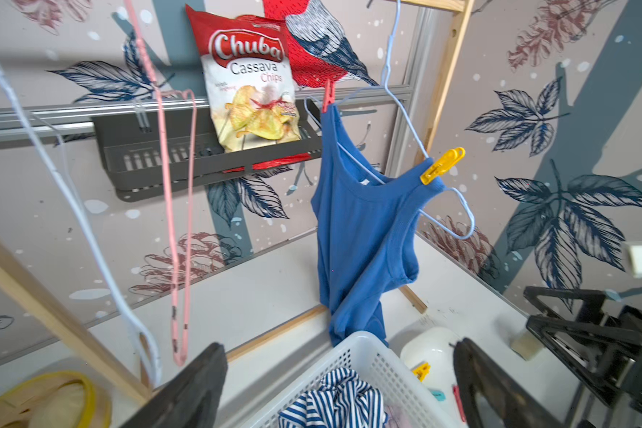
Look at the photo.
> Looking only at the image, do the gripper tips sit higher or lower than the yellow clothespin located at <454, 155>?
lower
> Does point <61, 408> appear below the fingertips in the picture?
yes
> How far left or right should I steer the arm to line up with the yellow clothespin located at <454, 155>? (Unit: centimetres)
13.3 right
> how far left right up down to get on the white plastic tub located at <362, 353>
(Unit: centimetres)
5.3 right, 35.3 down
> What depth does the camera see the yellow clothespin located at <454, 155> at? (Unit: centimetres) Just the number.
27.3
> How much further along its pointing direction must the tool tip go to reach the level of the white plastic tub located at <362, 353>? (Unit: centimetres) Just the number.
24.6
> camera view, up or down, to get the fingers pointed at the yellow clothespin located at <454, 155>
up
